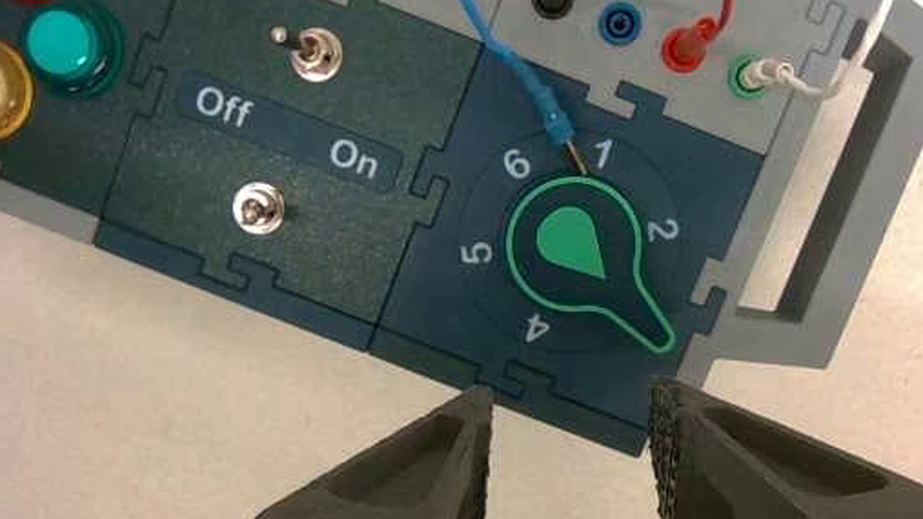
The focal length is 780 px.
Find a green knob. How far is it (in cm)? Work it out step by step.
Pixel: (570, 252)
Opposite edges: (524, 292), (642, 256)
Apparent size = √((642 − 524)² + (292 − 256)²) = 123 px
True size ≈ 3.7 cm
Distance from the camera = focal length × true size / apparent size = 780 × 3.7 / 123 = 23.5 cm
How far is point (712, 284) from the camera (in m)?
0.255
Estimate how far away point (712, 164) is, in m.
0.251
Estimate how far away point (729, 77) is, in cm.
24.7
